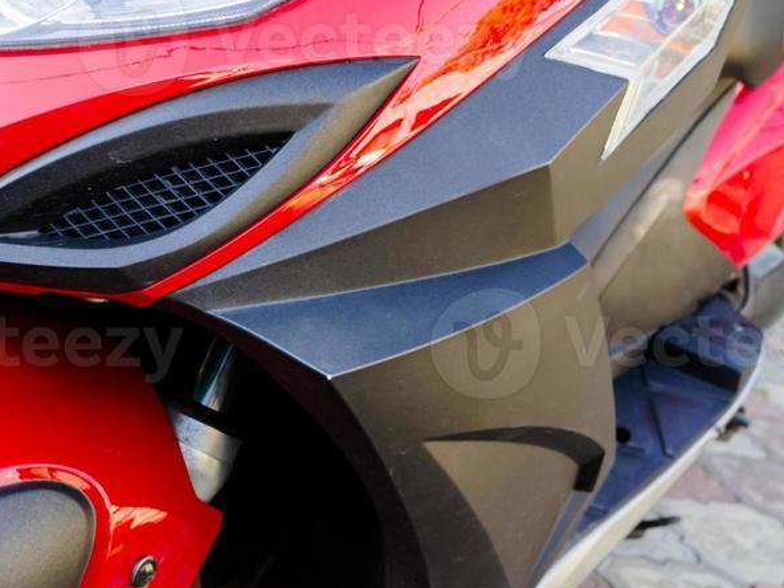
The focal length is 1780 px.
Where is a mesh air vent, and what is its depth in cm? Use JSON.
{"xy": [147, 197], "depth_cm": 73.4}
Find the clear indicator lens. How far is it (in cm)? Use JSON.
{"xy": [658, 29], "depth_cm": 86.0}
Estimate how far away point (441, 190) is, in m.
0.77
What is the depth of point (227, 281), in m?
0.73
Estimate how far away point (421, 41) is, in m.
0.77
